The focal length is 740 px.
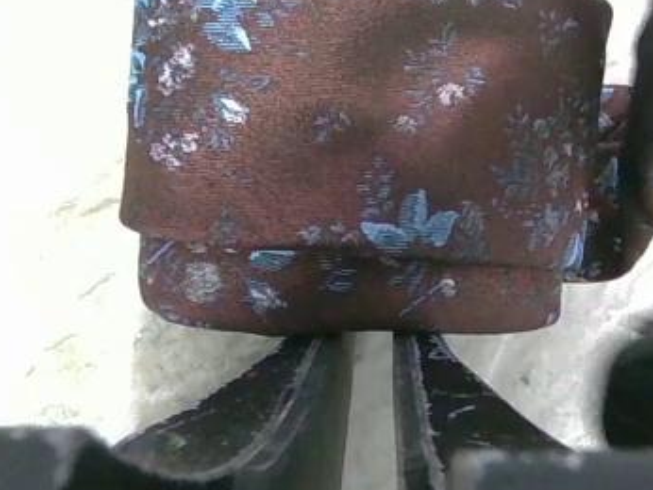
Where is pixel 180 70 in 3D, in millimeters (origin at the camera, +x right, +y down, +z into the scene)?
(-20, -24, 104)

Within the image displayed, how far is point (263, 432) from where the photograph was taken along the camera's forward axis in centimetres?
8.2

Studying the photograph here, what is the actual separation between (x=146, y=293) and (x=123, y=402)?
0.033 m

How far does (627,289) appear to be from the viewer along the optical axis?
0.182m

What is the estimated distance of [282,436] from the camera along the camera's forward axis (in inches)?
3.18

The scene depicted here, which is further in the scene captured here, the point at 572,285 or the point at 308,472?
the point at 572,285

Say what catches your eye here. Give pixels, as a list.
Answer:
- tie (365, 125)

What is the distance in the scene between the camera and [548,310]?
122 millimetres

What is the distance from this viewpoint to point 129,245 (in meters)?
0.142

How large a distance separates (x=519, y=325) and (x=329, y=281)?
1.31 inches

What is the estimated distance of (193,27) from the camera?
0.102m

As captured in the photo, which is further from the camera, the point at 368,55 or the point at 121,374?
the point at 121,374

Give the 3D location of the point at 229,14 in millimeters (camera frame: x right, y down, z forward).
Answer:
(-13, -31, 100)

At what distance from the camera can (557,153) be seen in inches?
4.39

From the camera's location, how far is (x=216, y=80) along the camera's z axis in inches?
4.00

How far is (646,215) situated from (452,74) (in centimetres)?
4.9

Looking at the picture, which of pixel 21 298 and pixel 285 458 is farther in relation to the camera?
pixel 21 298

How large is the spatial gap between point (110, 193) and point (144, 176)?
1.32 inches
